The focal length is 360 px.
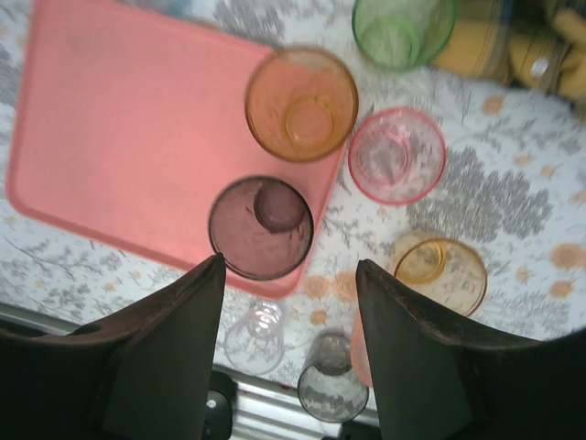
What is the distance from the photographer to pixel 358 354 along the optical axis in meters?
0.34

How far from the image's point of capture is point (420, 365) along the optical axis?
2.90 inches

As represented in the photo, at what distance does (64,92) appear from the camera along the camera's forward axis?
41.9 cm

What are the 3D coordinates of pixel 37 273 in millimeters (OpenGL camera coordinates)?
(-337, -72, -466)

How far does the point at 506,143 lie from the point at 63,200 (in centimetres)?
52.0

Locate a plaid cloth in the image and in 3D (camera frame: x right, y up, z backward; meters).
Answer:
(498,46), at (0.184, 0.156, -0.323)

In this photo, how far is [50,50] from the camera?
0.41 m

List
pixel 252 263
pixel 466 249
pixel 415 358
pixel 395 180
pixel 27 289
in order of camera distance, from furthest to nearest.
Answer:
pixel 27 289
pixel 395 180
pixel 466 249
pixel 252 263
pixel 415 358

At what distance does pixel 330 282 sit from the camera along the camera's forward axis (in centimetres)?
42.9

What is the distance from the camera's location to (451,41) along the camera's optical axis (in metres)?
0.33

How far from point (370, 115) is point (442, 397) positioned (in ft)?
1.19

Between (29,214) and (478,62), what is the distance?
0.53 meters

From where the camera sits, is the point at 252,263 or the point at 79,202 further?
the point at 79,202

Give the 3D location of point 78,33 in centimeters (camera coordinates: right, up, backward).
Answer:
(-24.7, 21.1, -40.6)

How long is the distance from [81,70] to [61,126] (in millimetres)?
71

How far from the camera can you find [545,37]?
32.5 cm

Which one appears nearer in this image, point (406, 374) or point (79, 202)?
point (406, 374)

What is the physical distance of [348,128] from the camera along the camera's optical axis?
26.2 centimetres
